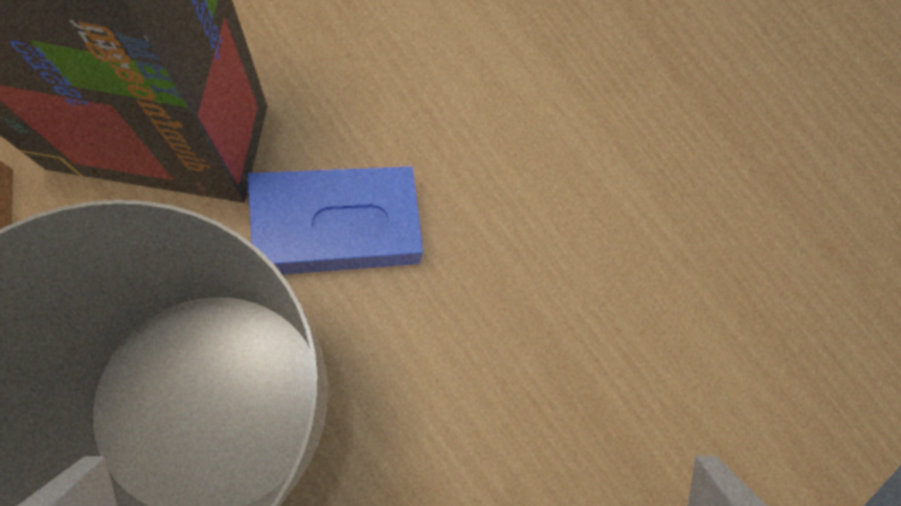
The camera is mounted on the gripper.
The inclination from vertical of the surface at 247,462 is 90°.
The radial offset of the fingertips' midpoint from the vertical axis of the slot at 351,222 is 12.1 centimetres.
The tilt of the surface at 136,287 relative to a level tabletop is 84°.
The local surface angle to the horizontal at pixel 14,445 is 87°.
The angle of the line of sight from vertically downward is 20°.
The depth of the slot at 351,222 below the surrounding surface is 0.4 centimetres.
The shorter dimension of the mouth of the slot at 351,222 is 2.0 centimetres.
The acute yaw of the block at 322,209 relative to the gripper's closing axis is 7°.
